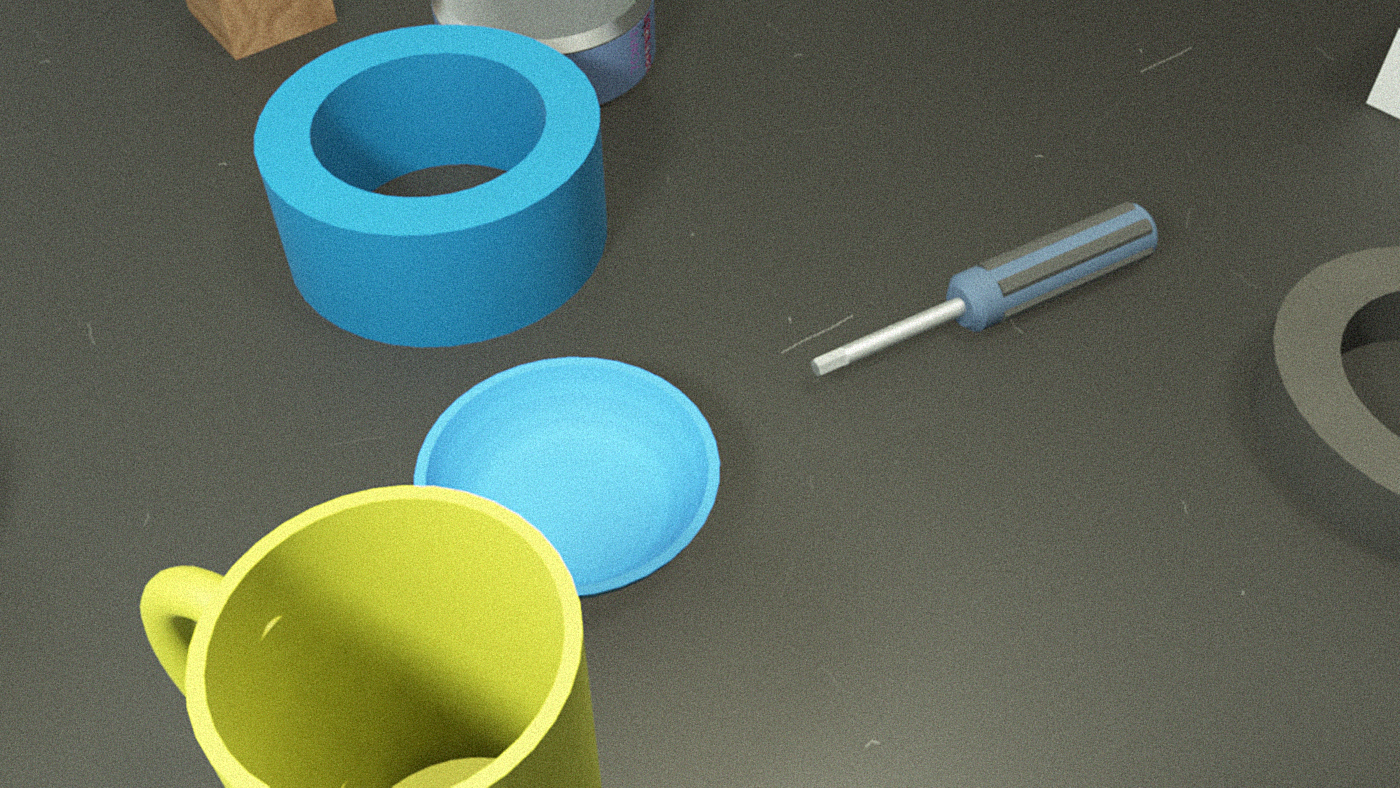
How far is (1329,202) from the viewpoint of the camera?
1.594 ft

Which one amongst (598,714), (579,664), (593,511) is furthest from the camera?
(593,511)

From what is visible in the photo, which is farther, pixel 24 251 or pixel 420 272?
pixel 24 251

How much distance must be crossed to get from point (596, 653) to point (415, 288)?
131 mm

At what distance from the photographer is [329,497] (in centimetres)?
39.8

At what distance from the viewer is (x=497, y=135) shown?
1.596 feet

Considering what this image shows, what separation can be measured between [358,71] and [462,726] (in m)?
0.237

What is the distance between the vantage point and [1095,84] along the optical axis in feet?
1.748

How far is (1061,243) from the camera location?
44.1 cm

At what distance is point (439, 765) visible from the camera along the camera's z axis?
33.7 centimetres

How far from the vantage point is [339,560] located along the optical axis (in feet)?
0.876

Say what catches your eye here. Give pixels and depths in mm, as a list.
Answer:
- screwdriver [1021,280]: 431 mm
- bowl [583,463]: 401 mm

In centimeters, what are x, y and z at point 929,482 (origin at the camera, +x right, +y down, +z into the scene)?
(6.8, 2.6, 40.2)

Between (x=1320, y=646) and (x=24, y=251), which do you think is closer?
(x=1320, y=646)

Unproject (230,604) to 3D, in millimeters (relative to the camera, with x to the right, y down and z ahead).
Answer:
(-85, 38, 246)

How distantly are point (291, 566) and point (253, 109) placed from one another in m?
0.314

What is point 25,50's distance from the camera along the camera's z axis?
0.548m

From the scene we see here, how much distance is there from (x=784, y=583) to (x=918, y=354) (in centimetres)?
9.9
